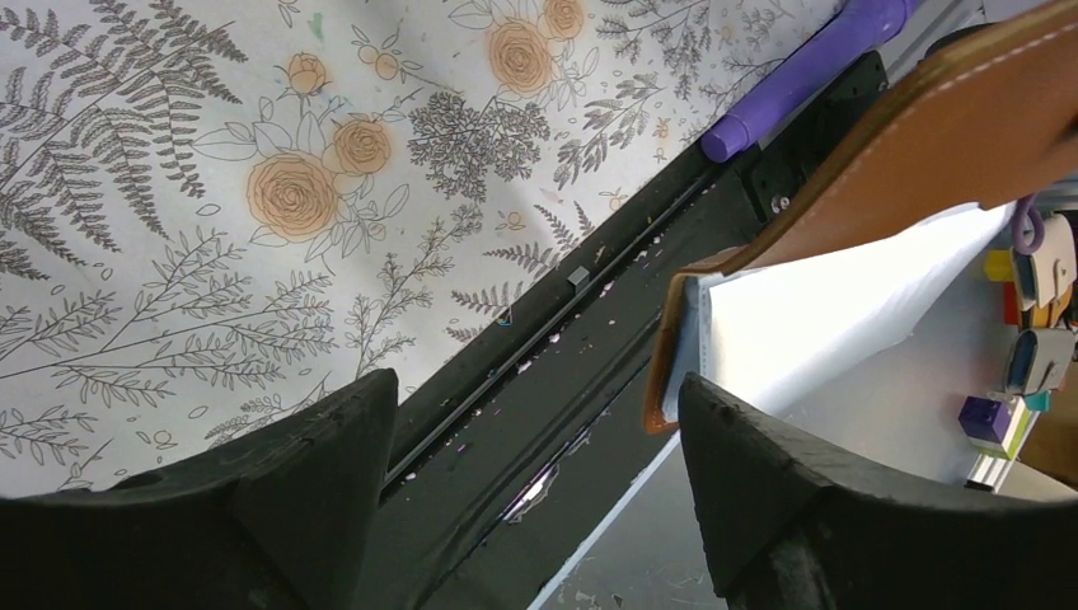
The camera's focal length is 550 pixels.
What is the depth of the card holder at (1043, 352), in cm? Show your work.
Real size ~ 7.4 cm
Edges: (1032, 392), (1048, 329)
Size in the image = sqrt((1048 - 1032)**2 + (392 - 329)**2) = 65 px
Depth = focal length * real size / size in the image = 550 * 7.4 / 65 = 62.6 cm
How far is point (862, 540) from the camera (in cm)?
6.2
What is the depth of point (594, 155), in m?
0.339
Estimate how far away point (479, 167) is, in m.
0.302
